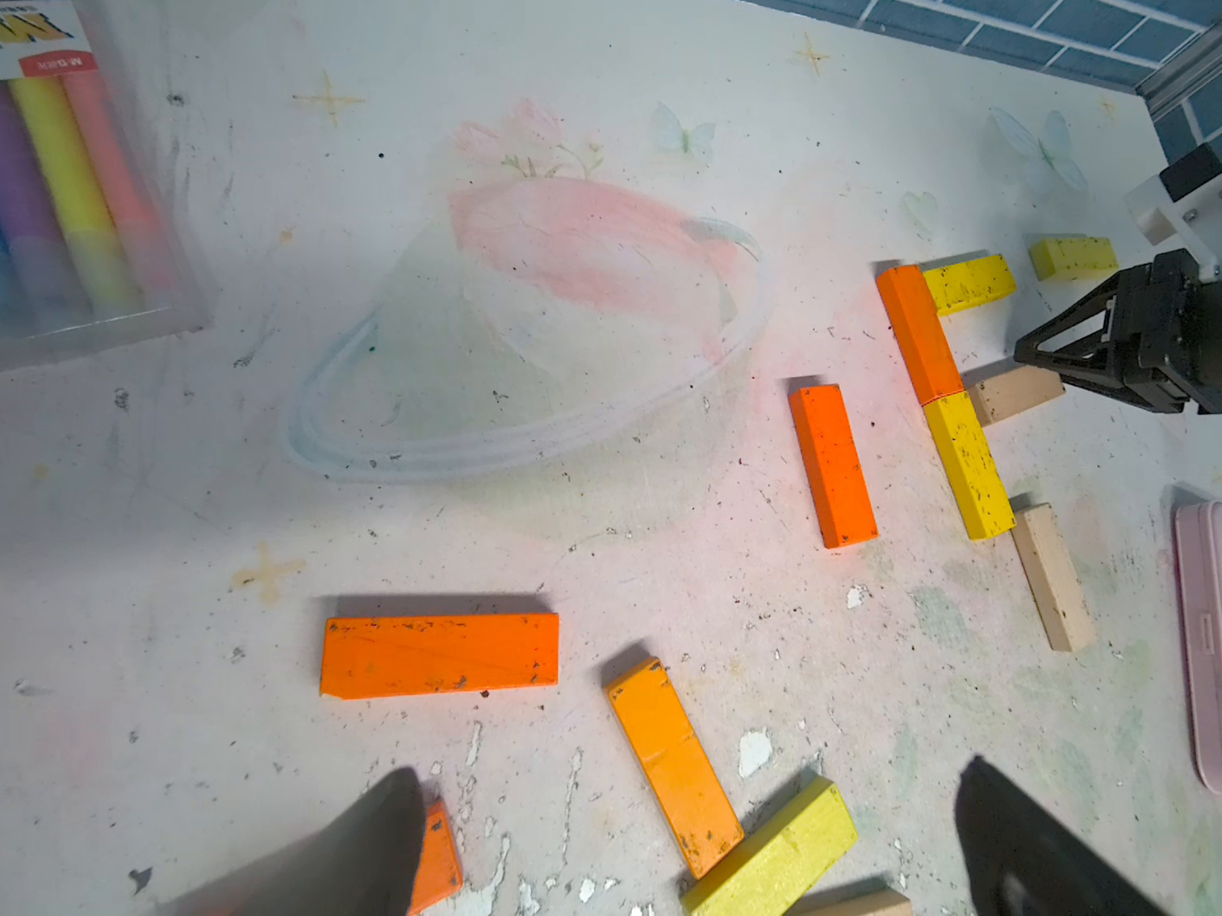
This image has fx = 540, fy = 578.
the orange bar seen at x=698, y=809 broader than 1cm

yep

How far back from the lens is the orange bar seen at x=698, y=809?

24.6cm

